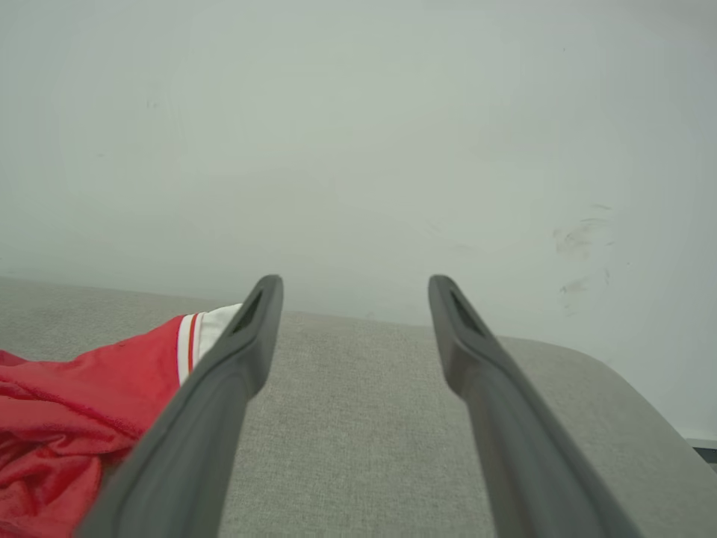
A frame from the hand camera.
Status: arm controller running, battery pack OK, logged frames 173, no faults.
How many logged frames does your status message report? 173 frames
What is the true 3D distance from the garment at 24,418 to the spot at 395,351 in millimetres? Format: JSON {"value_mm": 325}
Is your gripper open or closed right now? Open
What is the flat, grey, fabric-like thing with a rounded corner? It is a surface, like a tabletop, covered in grey fabric.
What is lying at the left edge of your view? A red garment or cloth
